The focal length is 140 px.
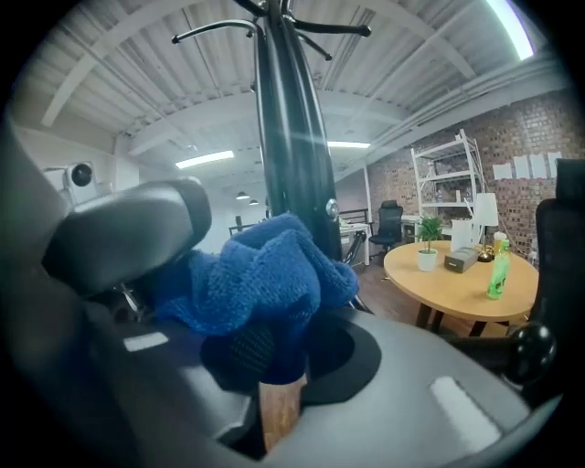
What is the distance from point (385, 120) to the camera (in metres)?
1.852

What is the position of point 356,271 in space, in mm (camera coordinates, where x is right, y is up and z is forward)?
(1045, -689, 2208)

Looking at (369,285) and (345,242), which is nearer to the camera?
(369,285)

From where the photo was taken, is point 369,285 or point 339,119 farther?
point 339,119

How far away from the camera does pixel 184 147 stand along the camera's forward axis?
91.76 inches

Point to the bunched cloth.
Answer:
[260, 279]

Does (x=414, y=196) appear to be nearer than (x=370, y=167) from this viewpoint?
Yes

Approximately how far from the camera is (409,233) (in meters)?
2.643

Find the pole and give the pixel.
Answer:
[288,137]

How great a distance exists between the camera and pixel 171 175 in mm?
2836

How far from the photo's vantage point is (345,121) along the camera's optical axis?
2418 millimetres

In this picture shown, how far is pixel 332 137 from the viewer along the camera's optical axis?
316.6 cm

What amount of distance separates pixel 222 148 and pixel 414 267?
410.1 centimetres

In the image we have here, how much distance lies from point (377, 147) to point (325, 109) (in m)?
2.367

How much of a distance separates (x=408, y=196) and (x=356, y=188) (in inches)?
86.85

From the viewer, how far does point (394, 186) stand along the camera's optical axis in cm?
303.3

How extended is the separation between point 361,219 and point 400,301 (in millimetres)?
3483

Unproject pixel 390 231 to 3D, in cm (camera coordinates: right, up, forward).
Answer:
(184.1, 0.3, 235.1)
